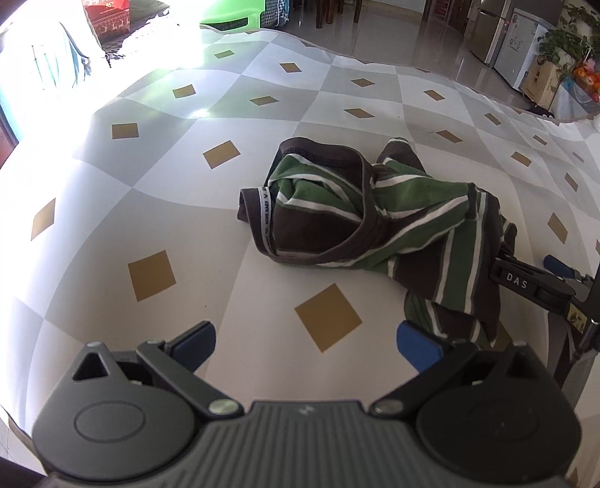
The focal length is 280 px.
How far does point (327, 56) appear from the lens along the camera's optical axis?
0.623 metres

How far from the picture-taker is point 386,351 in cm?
21.5

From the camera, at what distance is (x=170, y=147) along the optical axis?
34.7cm

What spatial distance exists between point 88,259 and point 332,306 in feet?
0.797

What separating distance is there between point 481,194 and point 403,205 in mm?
104

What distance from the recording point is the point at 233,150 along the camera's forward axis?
0.345 metres

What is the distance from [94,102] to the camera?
0.335 meters

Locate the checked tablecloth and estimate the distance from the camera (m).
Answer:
(150,188), 0.296 m

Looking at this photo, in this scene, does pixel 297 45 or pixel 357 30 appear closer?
pixel 297 45

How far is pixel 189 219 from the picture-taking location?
0.282m

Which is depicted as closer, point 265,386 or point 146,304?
point 265,386

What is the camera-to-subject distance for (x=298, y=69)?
551mm

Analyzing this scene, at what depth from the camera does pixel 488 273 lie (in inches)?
8.46

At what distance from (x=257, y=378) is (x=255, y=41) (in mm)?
767

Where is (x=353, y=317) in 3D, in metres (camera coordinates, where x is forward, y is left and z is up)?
(0.229, -0.040, -0.049)

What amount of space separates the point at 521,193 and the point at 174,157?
51.2cm

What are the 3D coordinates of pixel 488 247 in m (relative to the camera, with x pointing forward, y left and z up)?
(0.225, -0.173, 0.011)

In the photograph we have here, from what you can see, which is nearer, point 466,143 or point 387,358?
point 387,358
